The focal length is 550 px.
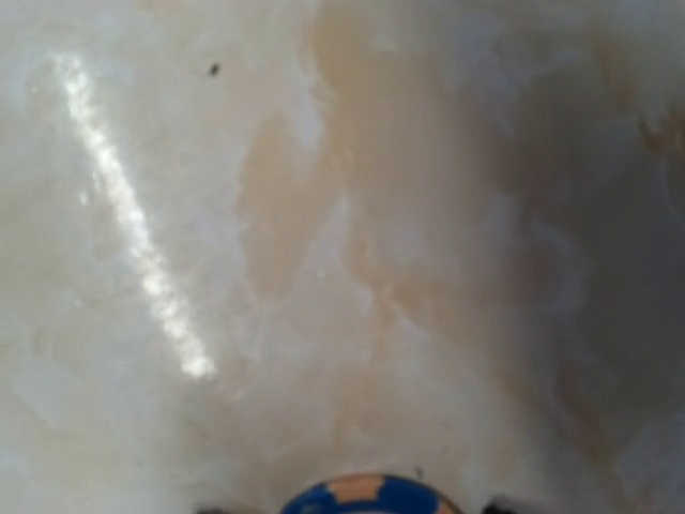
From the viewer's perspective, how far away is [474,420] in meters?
0.09

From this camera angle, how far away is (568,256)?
0.09 meters

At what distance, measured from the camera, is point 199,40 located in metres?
0.09

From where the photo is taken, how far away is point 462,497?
93mm

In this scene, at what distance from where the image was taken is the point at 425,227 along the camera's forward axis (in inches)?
3.49

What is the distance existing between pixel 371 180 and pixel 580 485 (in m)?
0.07

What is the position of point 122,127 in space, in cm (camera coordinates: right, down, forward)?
(-3.6, -2.2, 8.8)

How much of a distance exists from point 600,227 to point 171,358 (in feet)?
0.25

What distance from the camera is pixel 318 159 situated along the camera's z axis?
8.8 centimetres

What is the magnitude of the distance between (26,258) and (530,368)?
9.1 centimetres

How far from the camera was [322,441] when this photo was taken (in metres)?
0.09

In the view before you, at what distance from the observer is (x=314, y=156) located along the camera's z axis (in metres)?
0.09

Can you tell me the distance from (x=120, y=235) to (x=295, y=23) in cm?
4.6

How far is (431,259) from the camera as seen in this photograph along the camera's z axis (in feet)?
0.29

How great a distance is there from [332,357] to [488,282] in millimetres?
29

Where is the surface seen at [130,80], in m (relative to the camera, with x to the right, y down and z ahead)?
(-0.035, -0.030, 0.087)

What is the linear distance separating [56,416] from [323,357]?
5.2 centimetres

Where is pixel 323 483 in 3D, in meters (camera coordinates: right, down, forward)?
(-0.002, 0.040, 0.093)
